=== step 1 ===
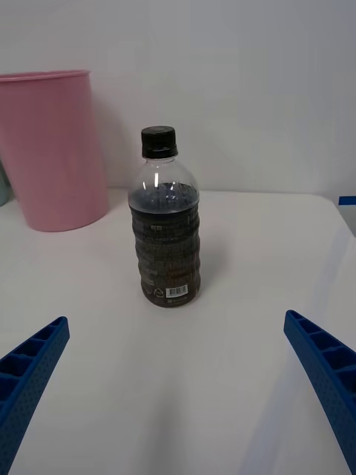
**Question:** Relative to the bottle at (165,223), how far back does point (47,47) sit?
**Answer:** 23 centimeters.

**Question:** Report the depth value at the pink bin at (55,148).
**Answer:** 41 centimeters.

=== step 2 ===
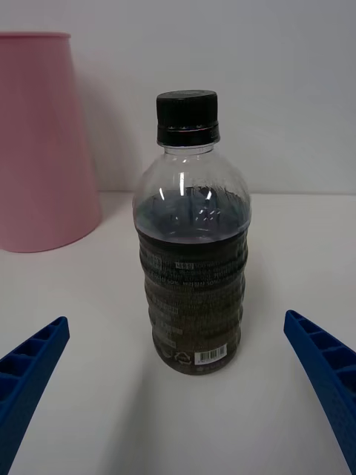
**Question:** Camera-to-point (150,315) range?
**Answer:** 20 centimeters.

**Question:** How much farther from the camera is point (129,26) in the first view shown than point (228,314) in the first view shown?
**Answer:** 15 centimeters.

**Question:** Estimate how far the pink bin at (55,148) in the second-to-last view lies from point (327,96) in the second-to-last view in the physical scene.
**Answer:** 43 centimeters.

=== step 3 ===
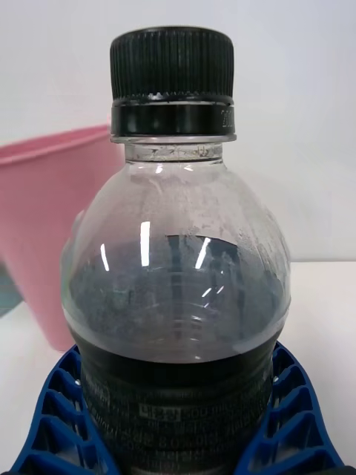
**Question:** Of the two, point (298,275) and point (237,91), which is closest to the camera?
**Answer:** Point (237,91).

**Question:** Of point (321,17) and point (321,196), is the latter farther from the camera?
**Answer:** Yes.

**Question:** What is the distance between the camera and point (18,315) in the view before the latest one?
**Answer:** 27 centimeters.

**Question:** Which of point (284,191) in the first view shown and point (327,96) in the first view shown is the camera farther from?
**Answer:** Point (284,191) in the first view shown.

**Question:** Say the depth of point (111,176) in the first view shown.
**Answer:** 61 centimeters.

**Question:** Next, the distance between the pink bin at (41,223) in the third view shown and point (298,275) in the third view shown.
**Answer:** 32 centimeters.

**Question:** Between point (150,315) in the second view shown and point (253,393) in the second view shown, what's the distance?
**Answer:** 9 centimeters.

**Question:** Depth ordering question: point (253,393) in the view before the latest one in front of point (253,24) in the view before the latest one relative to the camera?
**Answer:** Yes.

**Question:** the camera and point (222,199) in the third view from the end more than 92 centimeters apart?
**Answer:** No.

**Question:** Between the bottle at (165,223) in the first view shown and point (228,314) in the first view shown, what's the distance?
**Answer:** 12 centimeters.

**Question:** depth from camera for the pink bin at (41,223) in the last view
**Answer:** 26 centimeters.

